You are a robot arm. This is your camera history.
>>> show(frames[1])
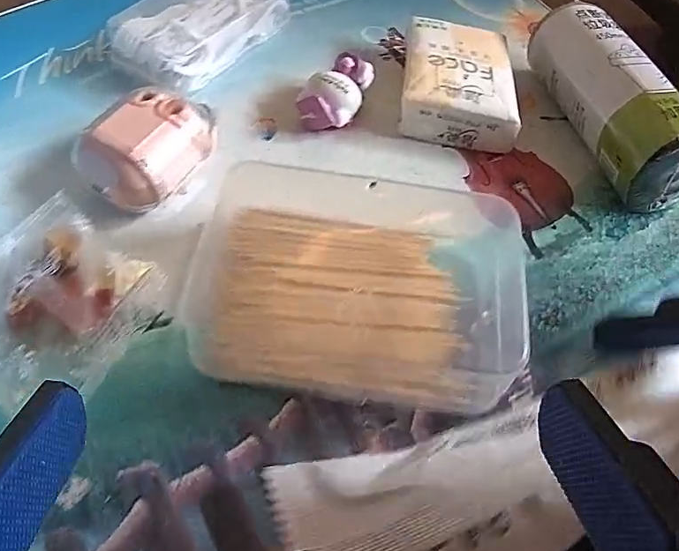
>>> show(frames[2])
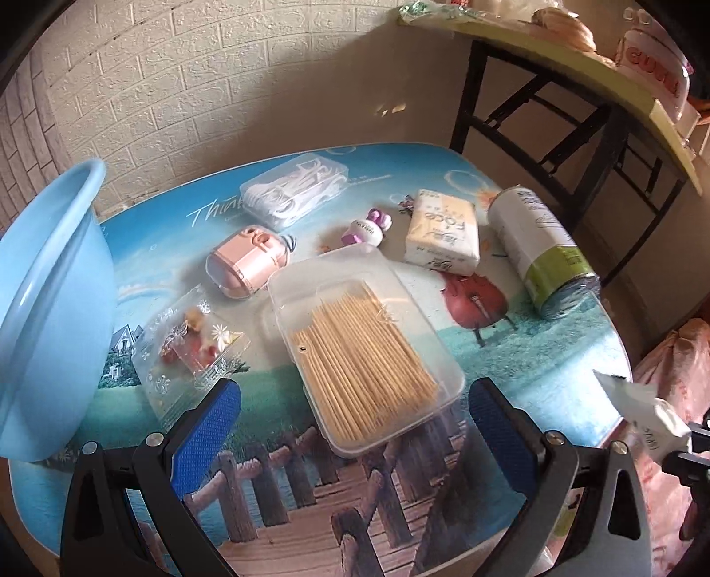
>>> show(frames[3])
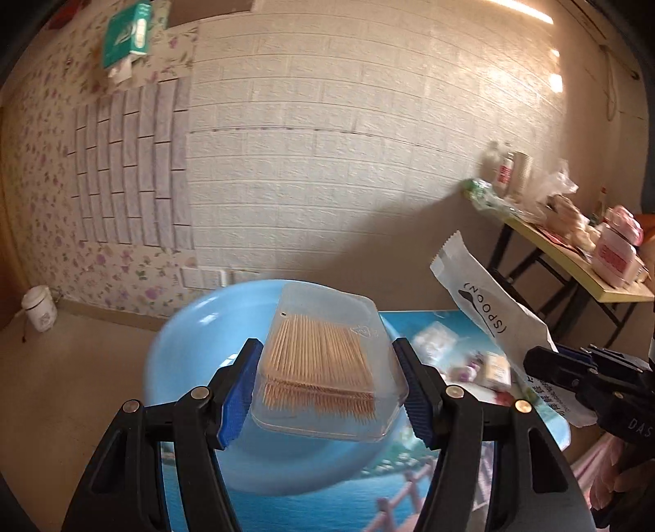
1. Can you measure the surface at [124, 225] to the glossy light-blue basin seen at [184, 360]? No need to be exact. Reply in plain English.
Taking depth into account, the surface at [124, 225] and the glossy light-blue basin seen at [184, 360] are 840 mm apart.
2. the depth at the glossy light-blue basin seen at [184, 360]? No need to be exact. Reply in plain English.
Looking through the camera, the glossy light-blue basin seen at [184, 360] is about 234 mm away.
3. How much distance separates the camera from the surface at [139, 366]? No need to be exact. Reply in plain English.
The surface at [139, 366] lies at roughly 857 mm from the camera.
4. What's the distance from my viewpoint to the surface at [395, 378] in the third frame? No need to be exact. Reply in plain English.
The surface at [395, 378] in the third frame sits 106 mm from the camera.
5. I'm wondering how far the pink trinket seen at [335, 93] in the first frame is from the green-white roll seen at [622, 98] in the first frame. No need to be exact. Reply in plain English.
As the crow flies, the green-white roll seen at [622, 98] in the first frame to the pink trinket seen at [335, 93] in the first frame is 117 mm.
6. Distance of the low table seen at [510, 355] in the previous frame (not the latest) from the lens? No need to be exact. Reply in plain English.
Along the camera's viewing axis, the low table seen at [510, 355] in the previous frame (not the latest) is 140 mm out.
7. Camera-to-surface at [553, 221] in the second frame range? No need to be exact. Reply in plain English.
The camera is separated from the surface at [553, 221] in the second frame by 147 mm.
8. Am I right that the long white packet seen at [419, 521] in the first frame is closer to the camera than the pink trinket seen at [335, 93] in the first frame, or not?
Yep
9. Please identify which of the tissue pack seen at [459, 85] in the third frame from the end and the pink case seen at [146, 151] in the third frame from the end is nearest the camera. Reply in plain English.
In the depth comparison of the tissue pack seen at [459, 85] in the third frame from the end and the pink case seen at [146, 151] in the third frame from the end, the closer one is the pink case.
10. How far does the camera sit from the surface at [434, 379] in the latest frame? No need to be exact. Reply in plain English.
The distance from the camera to the surface at [434, 379] in the latest frame is 90 mm.
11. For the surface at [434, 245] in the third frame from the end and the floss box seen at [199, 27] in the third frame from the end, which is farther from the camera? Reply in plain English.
Of the pair the surface at [434, 245] in the third frame from the end and the floss box seen at [199, 27] in the third frame from the end, the one farther out is the floss box seen at [199, 27] in the third frame from the end.
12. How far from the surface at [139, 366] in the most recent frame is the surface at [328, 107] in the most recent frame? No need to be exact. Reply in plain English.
The direct distance between the surface at [328, 107] in the most recent frame and the surface at [139, 366] in the most recent frame works out to 1256 mm.
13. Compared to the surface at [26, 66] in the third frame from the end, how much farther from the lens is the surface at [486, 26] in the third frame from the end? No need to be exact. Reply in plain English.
The surface at [486, 26] in the third frame from the end sits deeper in the scene than the surface at [26, 66] in the third frame from the end, by 47 mm.
